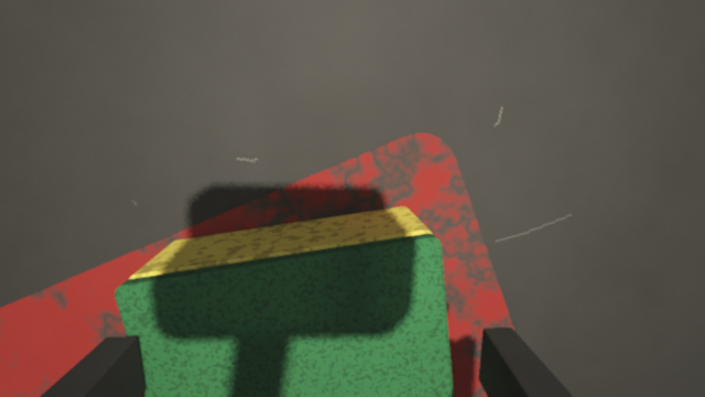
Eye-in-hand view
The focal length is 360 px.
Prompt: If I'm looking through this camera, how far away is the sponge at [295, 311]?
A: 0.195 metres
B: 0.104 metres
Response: B

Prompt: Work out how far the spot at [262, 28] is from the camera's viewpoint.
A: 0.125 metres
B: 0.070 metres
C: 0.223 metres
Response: A

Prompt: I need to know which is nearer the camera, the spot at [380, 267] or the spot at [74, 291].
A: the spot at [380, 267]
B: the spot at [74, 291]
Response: A

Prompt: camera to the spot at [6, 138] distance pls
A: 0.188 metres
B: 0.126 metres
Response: B

